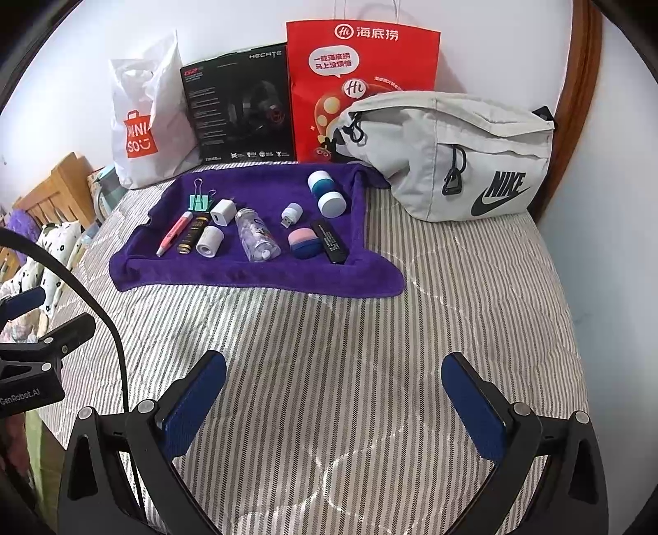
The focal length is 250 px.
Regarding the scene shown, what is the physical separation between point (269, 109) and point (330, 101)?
0.115 meters

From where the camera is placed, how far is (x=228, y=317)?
263 mm

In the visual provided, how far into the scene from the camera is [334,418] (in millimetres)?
203

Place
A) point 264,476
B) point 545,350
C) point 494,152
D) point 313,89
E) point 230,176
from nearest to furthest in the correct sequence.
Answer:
point 264,476, point 545,350, point 494,152, point 313,89, point 230,176

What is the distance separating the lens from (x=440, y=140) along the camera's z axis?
24.8 cm

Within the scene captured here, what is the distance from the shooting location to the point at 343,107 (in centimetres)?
32.8

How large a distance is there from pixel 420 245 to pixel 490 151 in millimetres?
175

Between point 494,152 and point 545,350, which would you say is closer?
point 545,350

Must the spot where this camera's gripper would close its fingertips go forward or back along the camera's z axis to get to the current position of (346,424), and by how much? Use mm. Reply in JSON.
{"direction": "forward", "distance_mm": 71}

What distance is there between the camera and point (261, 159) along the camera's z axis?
0.447 metres

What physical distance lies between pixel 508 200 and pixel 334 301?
31.5 cm

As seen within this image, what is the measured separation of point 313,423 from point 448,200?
0.307m

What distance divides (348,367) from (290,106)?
40.8cm

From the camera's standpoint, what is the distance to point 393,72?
275mm

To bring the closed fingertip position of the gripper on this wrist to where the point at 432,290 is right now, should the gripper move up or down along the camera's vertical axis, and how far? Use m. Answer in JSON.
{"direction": "up", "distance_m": 0.024}

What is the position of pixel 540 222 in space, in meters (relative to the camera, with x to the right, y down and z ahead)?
(0.524, -0.147, 0.470)

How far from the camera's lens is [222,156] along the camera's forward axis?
1.449ft

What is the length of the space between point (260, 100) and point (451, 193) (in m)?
0.346

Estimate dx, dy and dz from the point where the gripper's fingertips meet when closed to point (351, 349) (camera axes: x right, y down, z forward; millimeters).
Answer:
(15, 33, 115)

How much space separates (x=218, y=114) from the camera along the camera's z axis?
1.184 feet

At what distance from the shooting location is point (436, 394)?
21.3 centimetres

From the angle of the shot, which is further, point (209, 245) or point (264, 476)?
point (209, 245)

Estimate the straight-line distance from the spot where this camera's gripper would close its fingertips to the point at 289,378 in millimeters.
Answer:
121

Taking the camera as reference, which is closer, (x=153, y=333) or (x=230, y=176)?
(x=153, y=333)

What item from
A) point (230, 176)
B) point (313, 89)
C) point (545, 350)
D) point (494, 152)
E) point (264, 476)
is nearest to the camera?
point (264, 476)

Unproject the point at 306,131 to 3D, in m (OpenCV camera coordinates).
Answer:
(-0.048, -0.252, 0.377)

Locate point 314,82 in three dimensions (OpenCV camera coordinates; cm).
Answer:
(-3.1, -30.3, 30.2)
